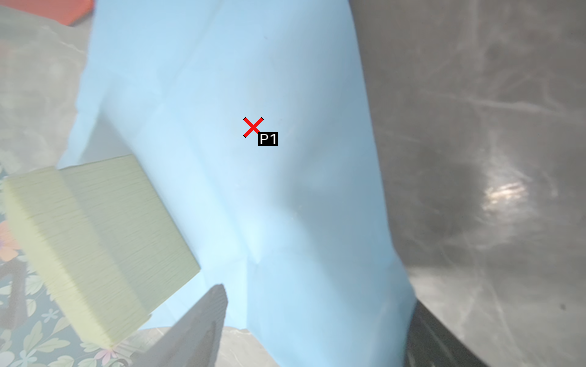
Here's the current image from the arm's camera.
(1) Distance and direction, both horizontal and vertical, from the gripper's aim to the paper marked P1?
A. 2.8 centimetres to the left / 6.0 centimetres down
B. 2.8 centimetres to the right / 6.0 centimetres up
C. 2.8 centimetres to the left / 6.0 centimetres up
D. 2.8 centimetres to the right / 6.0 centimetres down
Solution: C.
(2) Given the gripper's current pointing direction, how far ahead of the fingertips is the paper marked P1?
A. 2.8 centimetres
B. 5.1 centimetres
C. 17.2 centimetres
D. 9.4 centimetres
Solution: B.
